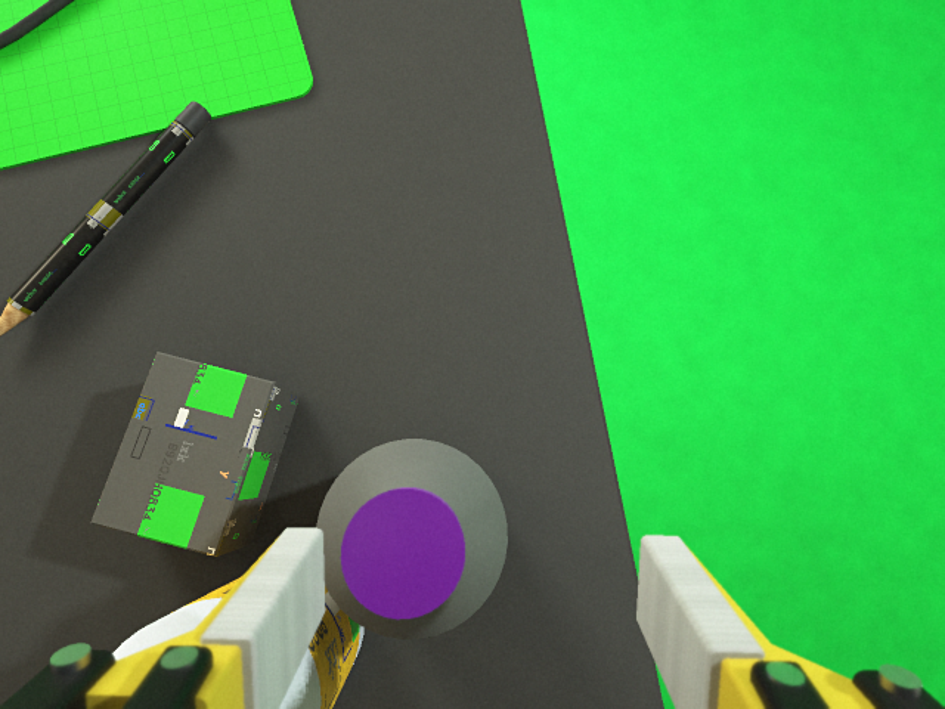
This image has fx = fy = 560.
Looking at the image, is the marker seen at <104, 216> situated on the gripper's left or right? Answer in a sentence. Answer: Measured against the claw, the marker seen at <104, 216> lies left.
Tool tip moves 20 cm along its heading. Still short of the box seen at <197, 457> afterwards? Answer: no
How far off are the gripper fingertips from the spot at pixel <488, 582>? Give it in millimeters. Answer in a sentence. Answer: The distance from the fingertips to the spot at pixel <488, 582> is 49 mm.
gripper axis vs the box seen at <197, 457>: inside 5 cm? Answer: no
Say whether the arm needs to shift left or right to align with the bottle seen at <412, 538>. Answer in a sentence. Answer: Relative to the gripper, the bottle seen at <412, 538> is on the left.
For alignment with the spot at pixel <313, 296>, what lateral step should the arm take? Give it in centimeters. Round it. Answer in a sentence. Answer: To line the gripper up with the spot at pixel <313, 296>, it needs to move 8 cm left.
